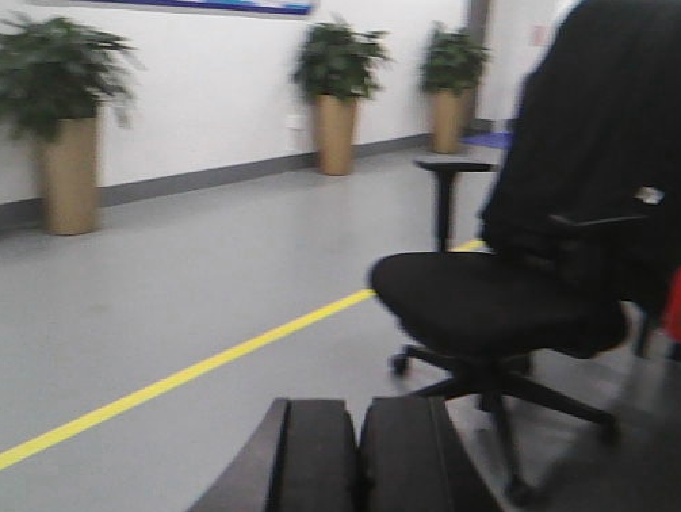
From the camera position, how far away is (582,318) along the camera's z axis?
141.7 centimetres

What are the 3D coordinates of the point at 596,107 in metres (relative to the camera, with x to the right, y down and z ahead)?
(0.577, -0.334, 1.488)

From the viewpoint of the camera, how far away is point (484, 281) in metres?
1.58

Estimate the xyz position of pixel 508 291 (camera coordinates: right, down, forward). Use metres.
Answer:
(0.386, 0.083, 1.514)

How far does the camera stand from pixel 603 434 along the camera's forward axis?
1795mm

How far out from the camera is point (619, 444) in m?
1.77

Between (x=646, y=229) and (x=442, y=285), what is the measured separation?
45.4 cm

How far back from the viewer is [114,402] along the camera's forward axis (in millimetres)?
1809

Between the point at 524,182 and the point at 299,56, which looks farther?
the point at 299,56

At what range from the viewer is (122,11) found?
3208 millimetres

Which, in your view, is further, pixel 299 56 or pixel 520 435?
pixel 299 56

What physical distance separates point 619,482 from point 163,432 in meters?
1.14

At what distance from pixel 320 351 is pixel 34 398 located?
0.82m

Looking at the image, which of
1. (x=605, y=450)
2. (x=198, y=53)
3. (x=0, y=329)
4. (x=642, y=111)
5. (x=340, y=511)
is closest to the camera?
(x=340, y=511)

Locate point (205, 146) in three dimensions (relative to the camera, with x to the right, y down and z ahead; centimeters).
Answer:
(-77.3, -62.5, 380.3)

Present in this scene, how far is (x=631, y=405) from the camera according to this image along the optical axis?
77.29 inches

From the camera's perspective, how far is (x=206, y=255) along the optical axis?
2.83 meters

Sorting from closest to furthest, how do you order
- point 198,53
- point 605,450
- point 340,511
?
point 340,511
point 605,450
point 198,53

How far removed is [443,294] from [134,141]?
97.64 inches

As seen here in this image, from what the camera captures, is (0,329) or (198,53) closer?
(0,329)

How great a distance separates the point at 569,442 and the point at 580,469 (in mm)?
113

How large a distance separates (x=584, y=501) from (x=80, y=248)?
7.394 feet

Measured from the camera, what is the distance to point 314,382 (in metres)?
1.92
